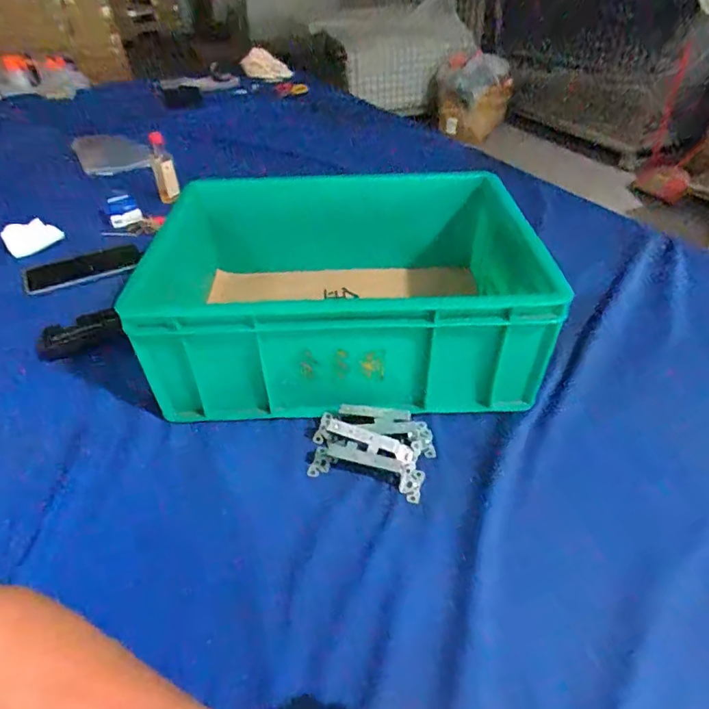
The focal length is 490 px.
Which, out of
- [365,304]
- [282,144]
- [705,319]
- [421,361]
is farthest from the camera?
[282,144]

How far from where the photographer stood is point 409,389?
48.7cm

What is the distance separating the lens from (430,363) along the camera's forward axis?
0.464 metres

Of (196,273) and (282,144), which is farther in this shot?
(282,144)

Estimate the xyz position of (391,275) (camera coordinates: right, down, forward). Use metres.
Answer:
(0.053, -0.115, 0.707)

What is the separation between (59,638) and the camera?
0.298m

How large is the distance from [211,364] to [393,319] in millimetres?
177

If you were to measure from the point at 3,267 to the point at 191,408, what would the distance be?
0.433 meters

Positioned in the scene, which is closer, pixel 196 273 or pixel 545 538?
pixel 545 538

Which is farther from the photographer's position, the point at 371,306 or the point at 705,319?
the point at 705,319

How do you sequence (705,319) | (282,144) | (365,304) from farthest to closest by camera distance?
1. (282,144)
2. (705,319)
3. (365,304)

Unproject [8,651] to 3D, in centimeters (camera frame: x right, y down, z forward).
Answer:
(-20.3, 17.4, 28.6)

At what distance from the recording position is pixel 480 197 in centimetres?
64.8

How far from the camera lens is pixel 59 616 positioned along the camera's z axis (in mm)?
311

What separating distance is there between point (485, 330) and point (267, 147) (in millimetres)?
807

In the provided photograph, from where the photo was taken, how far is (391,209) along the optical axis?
659 mm

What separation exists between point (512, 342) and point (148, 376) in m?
0.345

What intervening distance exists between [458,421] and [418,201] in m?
0.312

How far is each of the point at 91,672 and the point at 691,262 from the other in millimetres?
817

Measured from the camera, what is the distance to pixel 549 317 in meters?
0.430

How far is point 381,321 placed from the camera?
426 mm

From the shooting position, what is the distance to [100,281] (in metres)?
0.703

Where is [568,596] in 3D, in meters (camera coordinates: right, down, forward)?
(0.169, 0.192, 0.386)
